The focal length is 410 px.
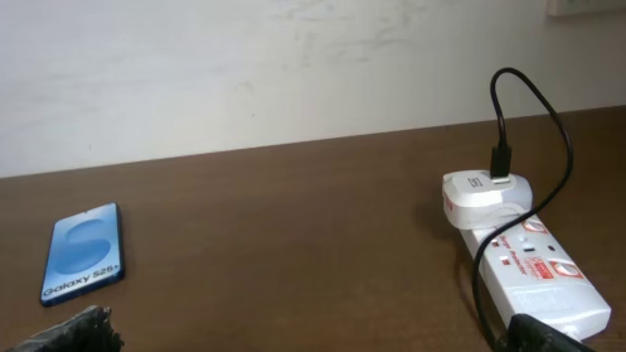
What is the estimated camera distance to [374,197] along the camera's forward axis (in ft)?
1.52

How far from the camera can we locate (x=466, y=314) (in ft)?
1.00

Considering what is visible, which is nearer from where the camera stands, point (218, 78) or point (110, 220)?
point (110, 220)

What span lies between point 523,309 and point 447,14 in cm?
40.8

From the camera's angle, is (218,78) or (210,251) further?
(218,78)

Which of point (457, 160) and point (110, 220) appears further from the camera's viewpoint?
point (457, 160)

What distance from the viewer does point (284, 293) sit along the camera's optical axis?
34.8 cm

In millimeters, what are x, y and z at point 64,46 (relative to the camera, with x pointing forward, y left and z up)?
(561, 343, 179)

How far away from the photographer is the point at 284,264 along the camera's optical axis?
1.252 feet

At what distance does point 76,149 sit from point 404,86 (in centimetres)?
51.1

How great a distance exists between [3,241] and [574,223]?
0.62 m

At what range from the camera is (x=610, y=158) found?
0.47m

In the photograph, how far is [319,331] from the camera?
30.8 cm

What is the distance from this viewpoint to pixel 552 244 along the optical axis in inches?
12.82

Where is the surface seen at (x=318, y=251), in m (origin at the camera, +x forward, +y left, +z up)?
(0.392, -0.005, -0.073)

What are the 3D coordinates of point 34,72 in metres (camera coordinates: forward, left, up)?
(0.578, 0.397, 0.147)

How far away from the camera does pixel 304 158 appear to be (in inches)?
22.65

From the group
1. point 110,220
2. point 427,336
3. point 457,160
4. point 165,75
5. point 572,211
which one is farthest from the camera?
point 165,75

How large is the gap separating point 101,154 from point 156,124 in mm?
110

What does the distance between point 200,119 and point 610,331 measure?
0.54 m

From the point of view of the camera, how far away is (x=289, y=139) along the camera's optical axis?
0.63 meters

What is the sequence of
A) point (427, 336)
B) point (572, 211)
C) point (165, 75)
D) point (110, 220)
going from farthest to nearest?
1. point (165, 75)
2. point (110, 220)
3. point (572, 211)
4. point (427, 336)

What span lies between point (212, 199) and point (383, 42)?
0.31 meters
